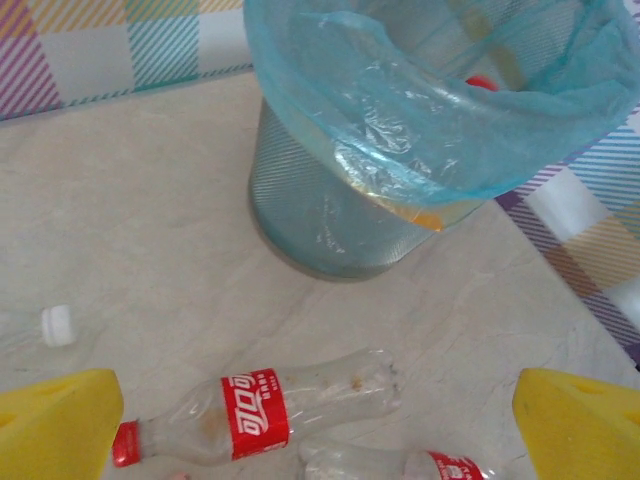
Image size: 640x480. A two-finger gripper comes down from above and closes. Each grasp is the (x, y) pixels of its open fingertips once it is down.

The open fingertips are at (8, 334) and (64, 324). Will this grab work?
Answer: No

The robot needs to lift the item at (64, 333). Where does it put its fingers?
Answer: [[36, 339], [93, 326]]

